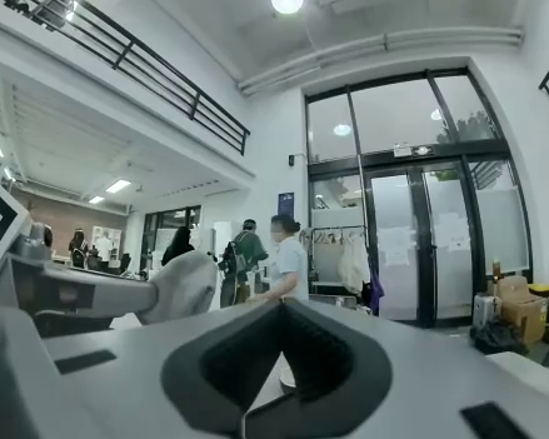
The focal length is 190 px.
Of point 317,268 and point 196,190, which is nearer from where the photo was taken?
point 317,268

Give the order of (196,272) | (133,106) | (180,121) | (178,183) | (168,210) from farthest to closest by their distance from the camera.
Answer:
1. (168,210)
2. (178,183)
3. (180,121)
4. (133,106)
5. (196,272)

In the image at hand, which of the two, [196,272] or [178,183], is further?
[178,183]

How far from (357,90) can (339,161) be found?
174.9 cm

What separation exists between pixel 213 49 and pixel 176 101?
171.0cm

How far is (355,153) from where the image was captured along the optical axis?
9.824ft

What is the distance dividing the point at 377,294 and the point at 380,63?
4100 mm

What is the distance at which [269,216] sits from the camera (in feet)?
10.516

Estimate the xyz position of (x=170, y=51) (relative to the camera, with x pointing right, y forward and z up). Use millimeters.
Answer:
(-1686, 2127, 2607)

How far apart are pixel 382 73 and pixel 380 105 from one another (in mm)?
774

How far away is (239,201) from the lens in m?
3.592

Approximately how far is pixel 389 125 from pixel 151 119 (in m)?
3.647

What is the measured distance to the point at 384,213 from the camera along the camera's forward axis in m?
2.641

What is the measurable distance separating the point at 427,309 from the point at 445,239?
1.040 metres

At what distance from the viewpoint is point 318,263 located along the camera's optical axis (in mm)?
2903

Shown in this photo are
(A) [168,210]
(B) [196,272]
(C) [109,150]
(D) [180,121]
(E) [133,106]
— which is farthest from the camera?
(A) [168,210]

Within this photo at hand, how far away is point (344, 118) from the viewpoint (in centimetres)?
321.1

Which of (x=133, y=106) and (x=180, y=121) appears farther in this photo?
(x=180, y=121)

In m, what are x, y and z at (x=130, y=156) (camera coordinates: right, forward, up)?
(-2.424, 2.640, 1.005)

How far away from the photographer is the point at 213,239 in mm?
3269

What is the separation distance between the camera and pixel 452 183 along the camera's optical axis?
2.174 meters

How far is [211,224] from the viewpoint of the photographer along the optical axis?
3.844 meters

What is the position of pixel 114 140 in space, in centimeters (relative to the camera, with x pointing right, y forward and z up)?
(-237.8, 217.3, 111.2)
